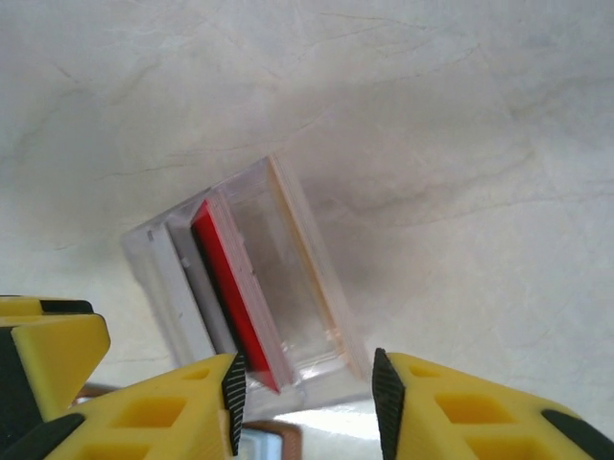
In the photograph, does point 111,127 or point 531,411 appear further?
point 111,127

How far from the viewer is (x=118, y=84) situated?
9.24 inches

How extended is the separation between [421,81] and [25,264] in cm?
28.2

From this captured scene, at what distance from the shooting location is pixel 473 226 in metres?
0.190

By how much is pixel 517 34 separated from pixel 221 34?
15.7 centimetres

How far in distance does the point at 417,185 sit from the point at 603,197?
85mm

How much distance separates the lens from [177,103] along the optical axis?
0.226 m

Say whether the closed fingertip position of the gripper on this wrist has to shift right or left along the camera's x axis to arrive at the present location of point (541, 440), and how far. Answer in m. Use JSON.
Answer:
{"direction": "right", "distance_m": 0.034}

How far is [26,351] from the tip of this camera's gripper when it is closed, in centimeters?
9.3

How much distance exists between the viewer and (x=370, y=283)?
20.4 cm

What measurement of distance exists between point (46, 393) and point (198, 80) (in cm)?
17.5

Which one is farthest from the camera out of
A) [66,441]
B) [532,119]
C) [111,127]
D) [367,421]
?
[111,127]

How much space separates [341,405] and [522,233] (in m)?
0.134

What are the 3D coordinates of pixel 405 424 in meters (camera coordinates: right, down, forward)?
(0.019, 0.035, 0.068)

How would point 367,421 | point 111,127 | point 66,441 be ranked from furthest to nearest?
point 111,127 → point 367,421 → point 66,441

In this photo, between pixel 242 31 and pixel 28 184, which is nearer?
pixel 242 31

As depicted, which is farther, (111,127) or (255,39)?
(111,127)

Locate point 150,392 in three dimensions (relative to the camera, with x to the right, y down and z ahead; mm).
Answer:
(-29, 30, 71)

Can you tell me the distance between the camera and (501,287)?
189 millimetres

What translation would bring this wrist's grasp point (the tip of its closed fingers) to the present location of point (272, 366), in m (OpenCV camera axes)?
(-0.014, 0.020, 0.062)

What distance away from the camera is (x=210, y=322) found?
173 millimetres

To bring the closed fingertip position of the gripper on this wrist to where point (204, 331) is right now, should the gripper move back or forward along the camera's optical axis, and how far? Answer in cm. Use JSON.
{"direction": "forward", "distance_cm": 7.4}

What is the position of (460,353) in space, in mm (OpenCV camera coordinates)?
(83, 63, 195)

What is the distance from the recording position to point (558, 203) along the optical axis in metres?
0.181

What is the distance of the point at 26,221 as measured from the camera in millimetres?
258

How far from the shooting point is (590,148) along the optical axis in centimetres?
17.6

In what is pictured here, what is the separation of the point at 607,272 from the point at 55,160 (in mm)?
326
